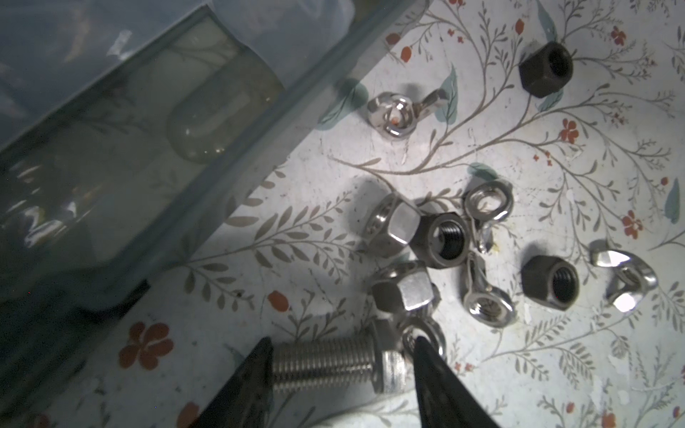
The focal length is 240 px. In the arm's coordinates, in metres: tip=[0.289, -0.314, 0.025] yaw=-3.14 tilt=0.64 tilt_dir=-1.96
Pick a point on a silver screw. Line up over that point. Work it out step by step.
Silver screw: pixel (326, 361)
Going straight down, the gripper lands at: (342, 349)
Offset right in the image: about -0.007 m
Offset up in the image: about -0.002 m
Image right, in the arm's axes = (cos(yaw), sin(yaw)) = (cos(-3.14), sin(-3.14)) = (-1.000, -0.002)
Image up, in the arm's axes = (-sin(yaw), cos(yaw)) = (0.002, -1.000)
Move = offset right * image right + offset up * image up = -0.007 * (-1.000, -0.002) + (-0.002) * (0.002, -1.000) = (0.007, 0.002) m
Target = tip + move = (0.289, -0.314) + (0.007, 0.002) = (0.296, -0.312) m
Distance to move = sqrt(0.007^2 + 0.002^2) = 0.007 m
Already lined up (within 0.02 m)? 0.007 < 0.02, so yes
